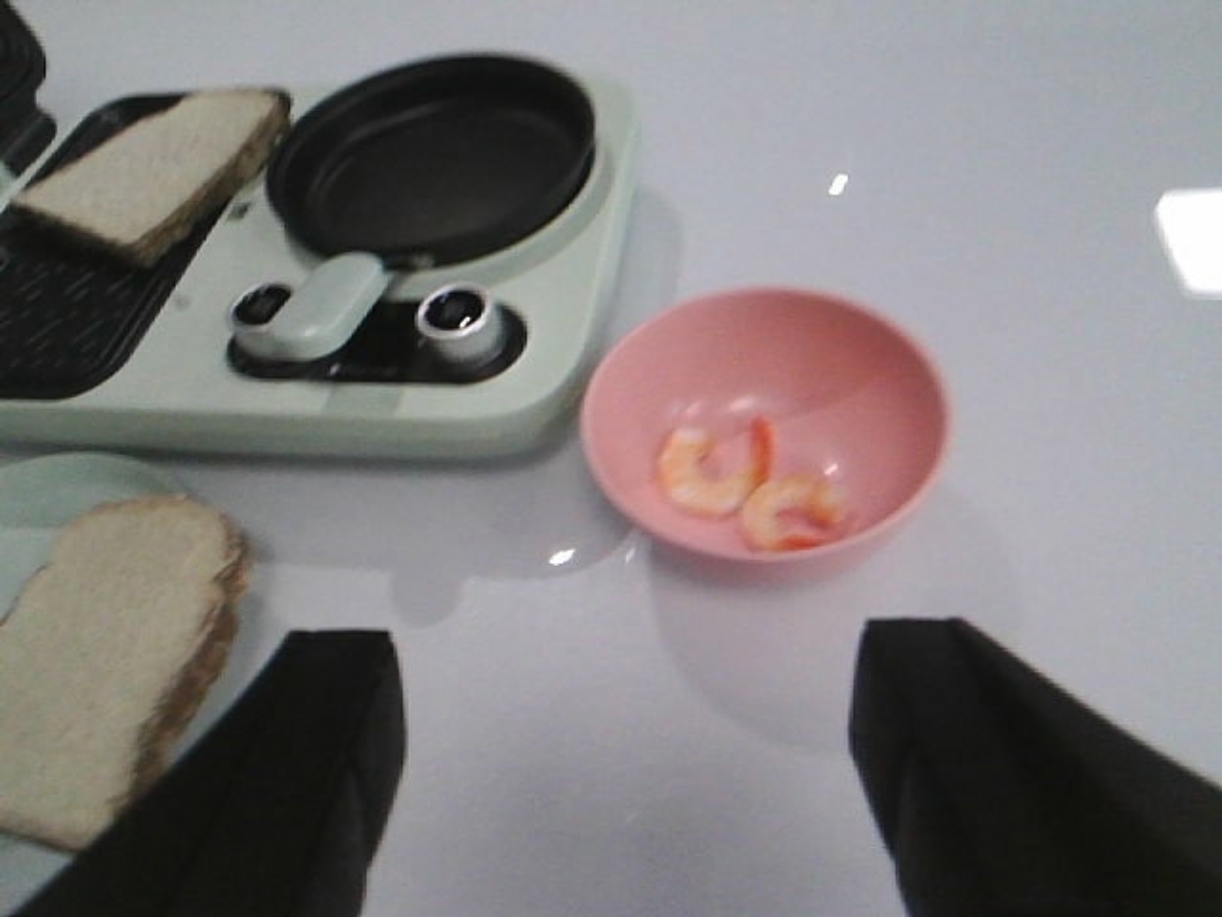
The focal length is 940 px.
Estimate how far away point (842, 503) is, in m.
0.362
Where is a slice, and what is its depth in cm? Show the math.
Pixel: (134, 195)
Opposite edges: (72, 236), (287, 106)
Size in the image = sqrt((287 - 72)^2 + (236 - 106)^2) = 251 px
True size ≈ 12.7 cm
Depth = focal length * true size / size in the image = 940 * 12.7 / 251 = 47.6 cm
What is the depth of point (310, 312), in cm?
35.7
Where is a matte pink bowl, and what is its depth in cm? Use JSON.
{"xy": [850, 392], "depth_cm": 37.9}
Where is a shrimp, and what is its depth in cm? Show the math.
Pixel: (791, 514)
Opposite edges: (744, 525), (840, 501)
Size in the image = sqrt((840 - 744)^2 + (525 - 501)^2) = 99 px
True size ≈ 3.8 cm
Depth = focal length * true size / size in the image = 940 * 3.8 / 99 = 36.1 cm
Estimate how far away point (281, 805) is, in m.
0.078
